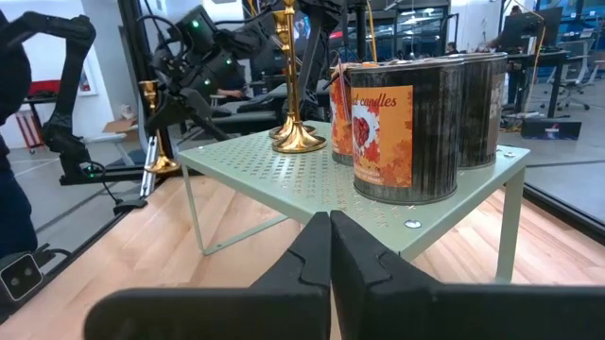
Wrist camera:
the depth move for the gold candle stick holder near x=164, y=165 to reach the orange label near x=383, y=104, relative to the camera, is closer
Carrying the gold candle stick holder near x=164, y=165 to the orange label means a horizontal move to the right in the frame.
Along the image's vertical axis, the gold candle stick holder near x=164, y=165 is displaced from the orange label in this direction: down.
